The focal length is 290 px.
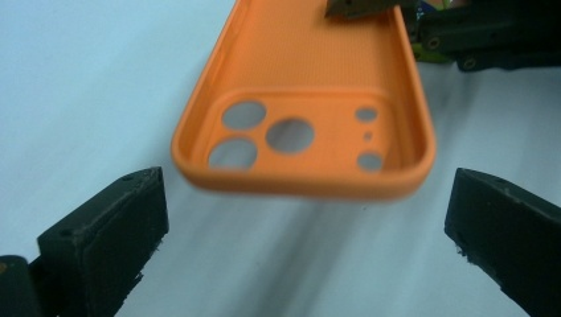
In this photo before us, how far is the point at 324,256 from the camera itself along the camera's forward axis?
167 millimetres

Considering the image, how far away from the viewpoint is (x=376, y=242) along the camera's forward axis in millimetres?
172

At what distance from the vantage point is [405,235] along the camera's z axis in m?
0.175

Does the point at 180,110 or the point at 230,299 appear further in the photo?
the point at 180,110

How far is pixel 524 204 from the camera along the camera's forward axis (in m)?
0.066

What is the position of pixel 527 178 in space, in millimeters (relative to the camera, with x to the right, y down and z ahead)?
(169, 14, 195)

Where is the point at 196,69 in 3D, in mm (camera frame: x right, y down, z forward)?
(-63, -67, 213)

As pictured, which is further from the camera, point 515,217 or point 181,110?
point 181,110

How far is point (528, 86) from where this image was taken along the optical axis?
22.6 centimetres

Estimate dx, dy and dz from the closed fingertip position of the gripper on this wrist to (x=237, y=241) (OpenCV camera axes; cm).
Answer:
(-3.5, 4.1, 5.4)

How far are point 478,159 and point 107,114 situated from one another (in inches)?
10.11

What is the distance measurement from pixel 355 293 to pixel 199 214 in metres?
0.101

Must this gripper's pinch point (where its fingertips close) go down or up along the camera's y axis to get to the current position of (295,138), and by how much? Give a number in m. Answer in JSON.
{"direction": "up", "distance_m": 0.022}

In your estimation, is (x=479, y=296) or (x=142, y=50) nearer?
(x=479, y=296)

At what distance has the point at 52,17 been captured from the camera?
0.736ft

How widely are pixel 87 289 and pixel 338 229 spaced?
0.457ft

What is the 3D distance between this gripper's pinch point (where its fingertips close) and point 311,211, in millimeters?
69

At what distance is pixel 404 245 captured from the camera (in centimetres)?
17.3

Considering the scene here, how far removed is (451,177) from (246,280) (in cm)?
14.8

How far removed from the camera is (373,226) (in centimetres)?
17.6

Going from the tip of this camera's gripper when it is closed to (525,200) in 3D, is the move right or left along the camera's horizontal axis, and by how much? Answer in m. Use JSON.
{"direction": "right", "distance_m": 0.048}

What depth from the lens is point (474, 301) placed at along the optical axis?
163 millimetres

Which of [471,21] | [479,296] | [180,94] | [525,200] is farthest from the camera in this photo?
[180,94]

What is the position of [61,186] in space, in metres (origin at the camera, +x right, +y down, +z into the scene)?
(-0.133, 0.017, 0.173)

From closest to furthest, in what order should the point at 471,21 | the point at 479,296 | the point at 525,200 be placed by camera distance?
the point at 525,200 → the point at 471,21 → the point at 479,296

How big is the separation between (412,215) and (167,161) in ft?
0.521

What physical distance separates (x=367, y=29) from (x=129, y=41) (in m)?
0.181
